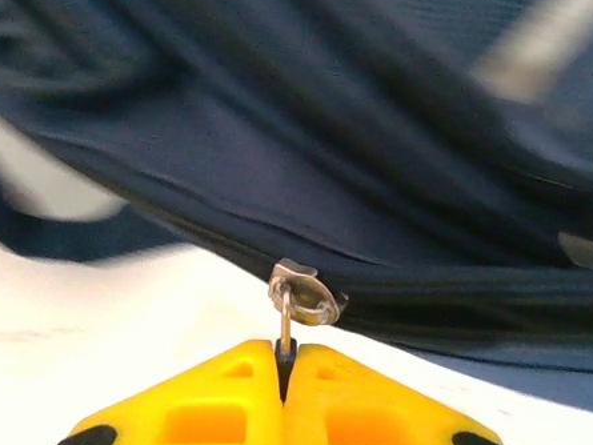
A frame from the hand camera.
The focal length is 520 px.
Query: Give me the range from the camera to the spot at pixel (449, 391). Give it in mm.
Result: ~177 mm.
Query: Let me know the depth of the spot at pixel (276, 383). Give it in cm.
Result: ~7.6 cm.
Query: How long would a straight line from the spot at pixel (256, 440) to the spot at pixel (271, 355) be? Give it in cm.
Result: ~2.4 cm.
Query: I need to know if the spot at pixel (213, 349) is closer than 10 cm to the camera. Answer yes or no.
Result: No.
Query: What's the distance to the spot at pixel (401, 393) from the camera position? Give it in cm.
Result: ~7.4 cm.
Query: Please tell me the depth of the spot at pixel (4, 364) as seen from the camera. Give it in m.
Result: ~0.144 m.
